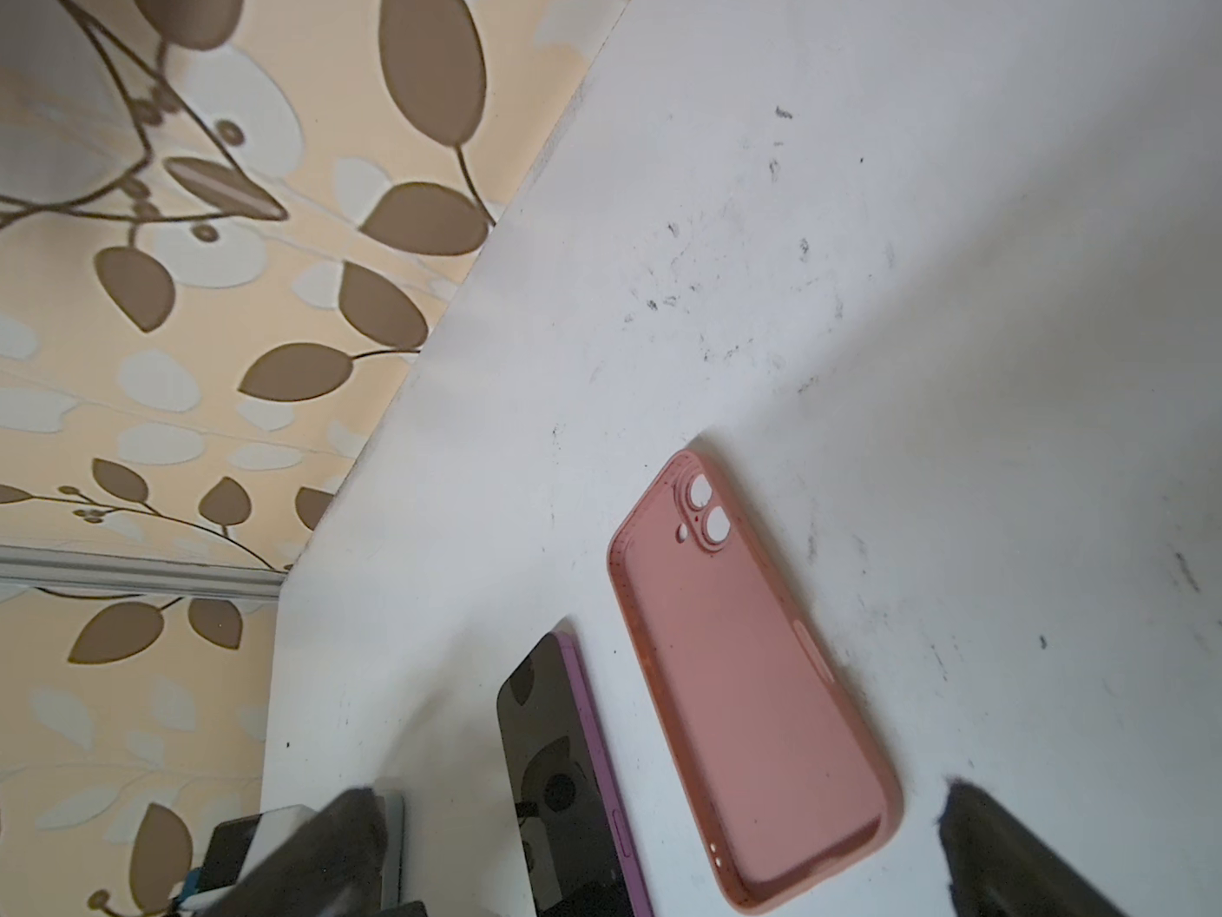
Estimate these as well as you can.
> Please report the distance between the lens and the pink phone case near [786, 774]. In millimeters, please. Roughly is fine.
193 mm
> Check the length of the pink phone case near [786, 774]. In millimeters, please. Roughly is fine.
153 mm
